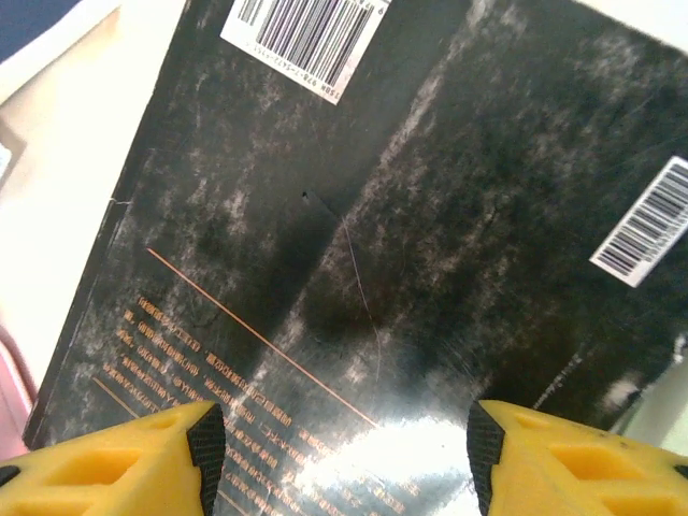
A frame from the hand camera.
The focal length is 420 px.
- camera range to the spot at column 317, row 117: 105 millimetres
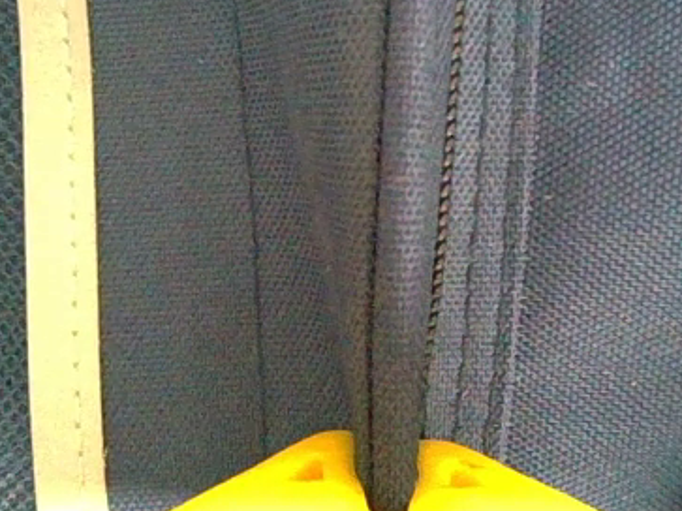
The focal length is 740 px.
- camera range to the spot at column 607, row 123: 89 millimetres
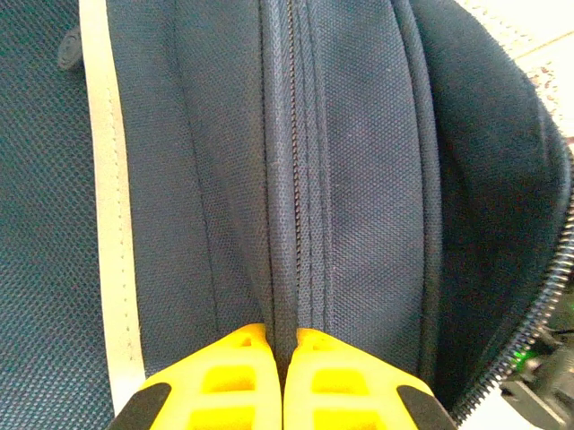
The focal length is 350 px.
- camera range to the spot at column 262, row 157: 81 millimetres
